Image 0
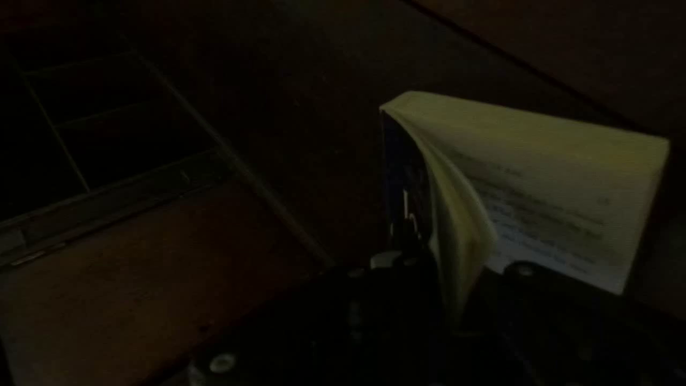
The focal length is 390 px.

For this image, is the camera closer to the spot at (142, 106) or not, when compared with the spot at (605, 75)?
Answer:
no
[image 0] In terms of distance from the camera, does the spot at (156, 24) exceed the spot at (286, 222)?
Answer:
yes
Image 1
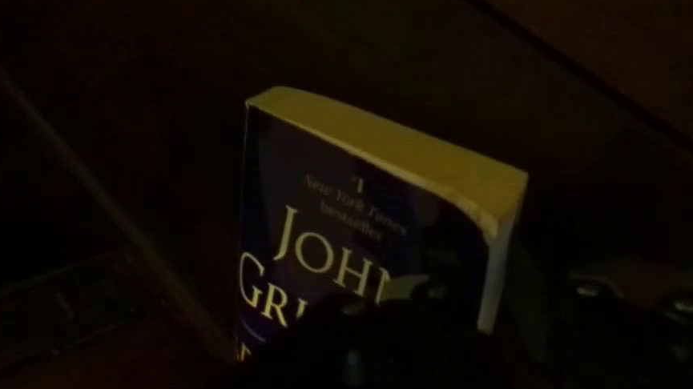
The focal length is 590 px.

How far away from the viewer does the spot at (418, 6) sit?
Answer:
roughly 18.3 cm
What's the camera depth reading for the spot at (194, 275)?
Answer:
roughly 33.6 cm
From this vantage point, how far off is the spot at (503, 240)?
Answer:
roughly 14.2 cm
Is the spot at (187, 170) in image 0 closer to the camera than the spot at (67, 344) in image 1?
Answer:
no
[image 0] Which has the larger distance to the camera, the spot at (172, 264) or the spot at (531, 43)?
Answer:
the spot at (172, 264)
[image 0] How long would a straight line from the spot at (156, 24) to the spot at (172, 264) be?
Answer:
roughly 28.5 cm
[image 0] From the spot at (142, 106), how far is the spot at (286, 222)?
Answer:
roughly 26.0 cm
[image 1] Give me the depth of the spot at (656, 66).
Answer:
roughly 14.0 cm
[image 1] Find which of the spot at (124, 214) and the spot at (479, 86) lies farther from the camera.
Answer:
the spot at (124, 214)
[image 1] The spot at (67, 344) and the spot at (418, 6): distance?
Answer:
roughly 25.8 cm
